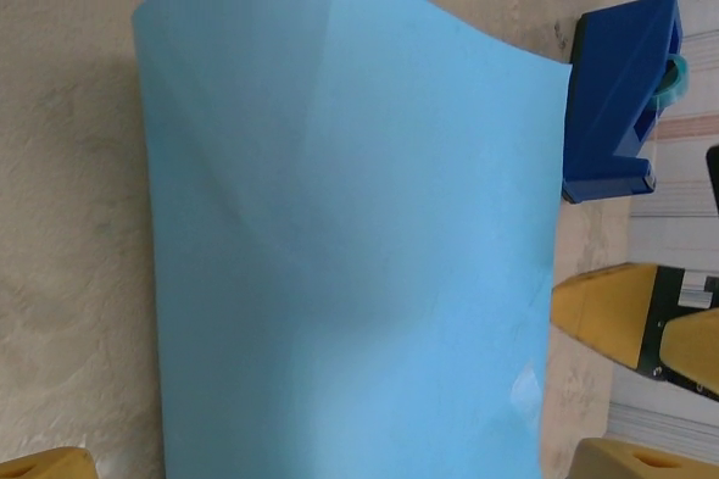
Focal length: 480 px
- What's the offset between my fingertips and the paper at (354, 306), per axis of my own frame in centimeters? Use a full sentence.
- The move that takes the tool tip to the paper at (354, 306), in its own frame, is 0.6 centimetres to the right, 1.6 centimetres up and 3.6 centimetres forward.
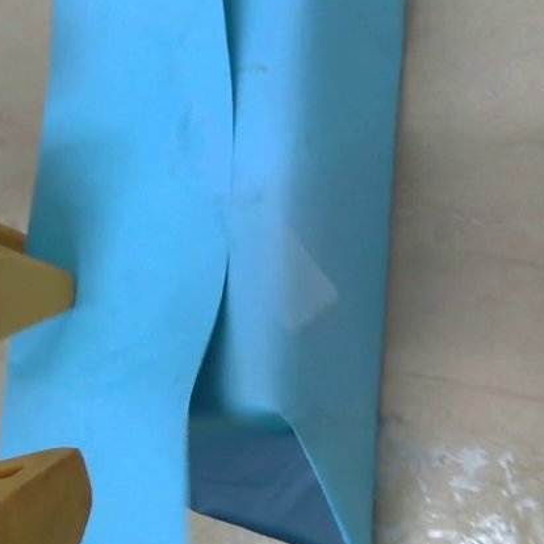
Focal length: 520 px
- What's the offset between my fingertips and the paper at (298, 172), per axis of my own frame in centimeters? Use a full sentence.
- The move that takes the tool tip to the paper at (298, 172), in its own frame, is 1.3 centimetres to the left, 3.2 centimetres up and 9.2 centimetres forward.
